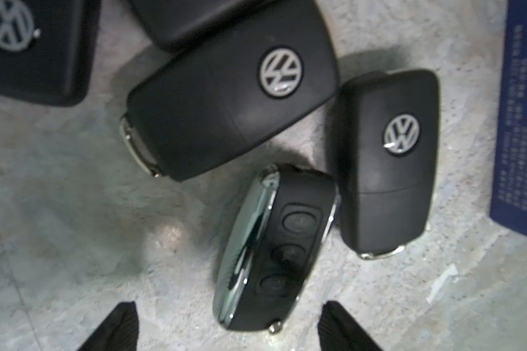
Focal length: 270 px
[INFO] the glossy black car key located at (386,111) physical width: 35 mm
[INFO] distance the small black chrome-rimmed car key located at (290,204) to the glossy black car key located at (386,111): 42 mm
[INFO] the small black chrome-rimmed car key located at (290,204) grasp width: 32 mm
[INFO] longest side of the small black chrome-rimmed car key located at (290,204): 65 mm
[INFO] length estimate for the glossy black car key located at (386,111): 67 mm
